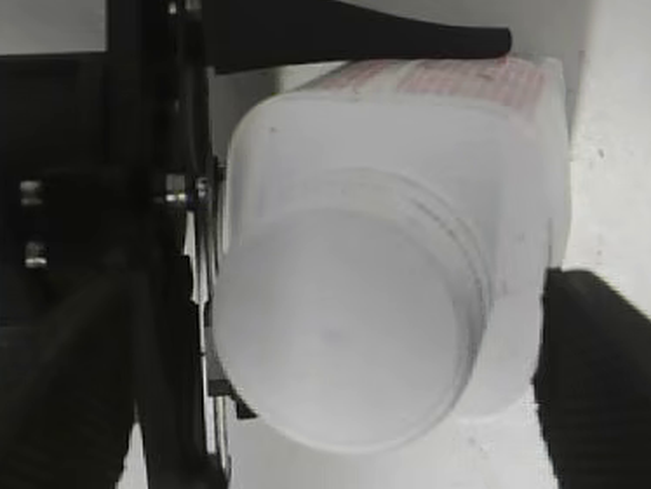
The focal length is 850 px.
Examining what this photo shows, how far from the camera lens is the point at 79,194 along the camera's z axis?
0.538 feet

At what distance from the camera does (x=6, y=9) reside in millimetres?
258

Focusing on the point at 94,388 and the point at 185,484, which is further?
the point at 185,484

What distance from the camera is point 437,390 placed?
0.366 feet

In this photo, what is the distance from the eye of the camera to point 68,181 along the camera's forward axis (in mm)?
164

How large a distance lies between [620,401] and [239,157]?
0.236 feet

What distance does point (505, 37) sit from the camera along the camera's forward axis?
0.619ft

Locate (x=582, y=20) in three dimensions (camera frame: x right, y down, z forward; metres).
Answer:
(0.064, -0.056, 0.209)

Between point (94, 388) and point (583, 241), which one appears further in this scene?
point (583, 241)

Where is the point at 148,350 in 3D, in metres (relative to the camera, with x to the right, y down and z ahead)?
(-0.039, 0.023, 0.193)

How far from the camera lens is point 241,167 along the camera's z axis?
139mm

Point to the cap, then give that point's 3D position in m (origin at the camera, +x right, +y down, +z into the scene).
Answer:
(343,329), at (0.002, 0.011, 0.112)

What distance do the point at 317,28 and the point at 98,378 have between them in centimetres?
9.6

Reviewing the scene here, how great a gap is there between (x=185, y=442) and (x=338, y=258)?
118 mm

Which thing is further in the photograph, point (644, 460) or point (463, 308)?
point (463, 308)

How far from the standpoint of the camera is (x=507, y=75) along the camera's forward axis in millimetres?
162

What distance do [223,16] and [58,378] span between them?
3.81 inches

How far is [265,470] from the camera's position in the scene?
0.292m
